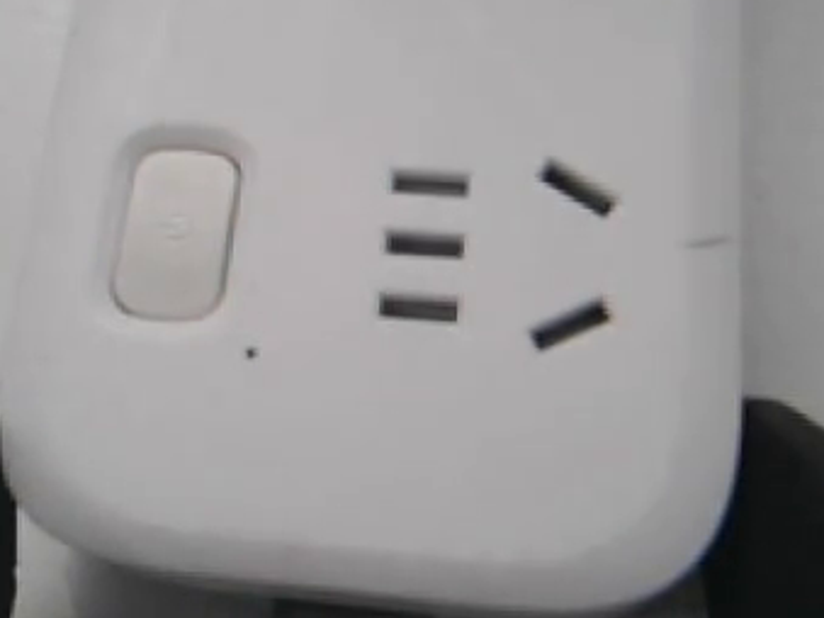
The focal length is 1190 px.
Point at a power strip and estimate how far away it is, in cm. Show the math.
Pixel: (377, 310)
Opposite edges: (51, 150), (736, 153)
Size in pixels = sqrt((736 - 51)^2 + (153 - 150)^2) = 685 px
Real size ≈ 6.9 cm
Depth = focal length * real size / size in pixels = 1190 * 6.9 / 685 = 12.0 cm
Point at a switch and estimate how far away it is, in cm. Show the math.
Pixel: (173, 254)
Opposite edges: (161, 320), (189, 152)
Size in pixels = sqrt((189 - 161)^2 + (320 - 152)^2) = 170 px
Real size ≈ 1.7 cm
Depth = focal length * real size / size in pixels = 1190 * 1.7 / 170 = 11.9 cm
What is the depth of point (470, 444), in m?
0.11
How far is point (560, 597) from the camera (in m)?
0.10
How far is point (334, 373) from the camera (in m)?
0.11
